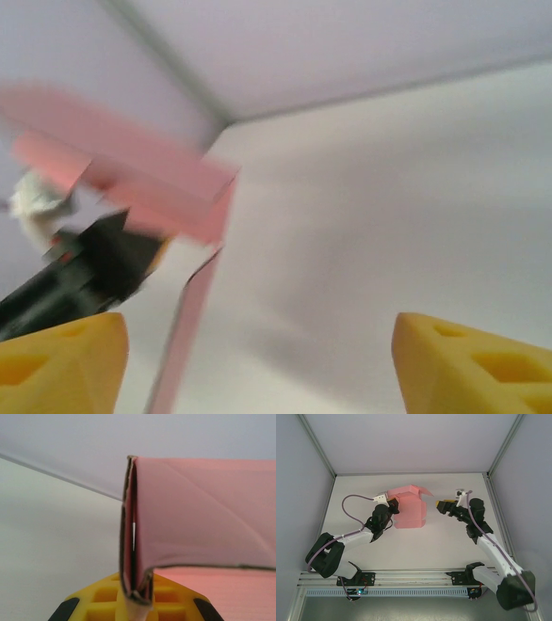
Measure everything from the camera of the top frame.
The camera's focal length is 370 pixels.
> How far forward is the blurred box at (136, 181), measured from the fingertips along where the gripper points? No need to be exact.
Something like 0.11 metres.
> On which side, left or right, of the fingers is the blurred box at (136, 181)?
That's left.
